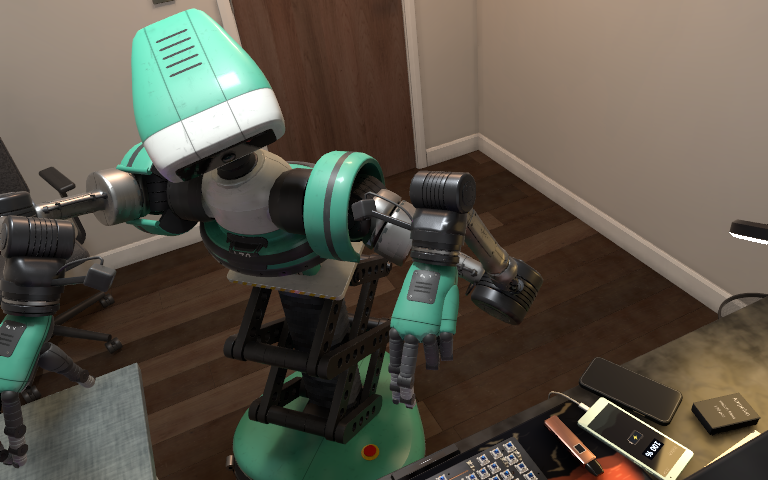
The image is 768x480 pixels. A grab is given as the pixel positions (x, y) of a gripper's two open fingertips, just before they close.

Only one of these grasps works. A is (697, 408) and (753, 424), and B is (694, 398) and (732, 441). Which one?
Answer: B

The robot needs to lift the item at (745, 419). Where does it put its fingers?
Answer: [[712, 395], [745, 436]]

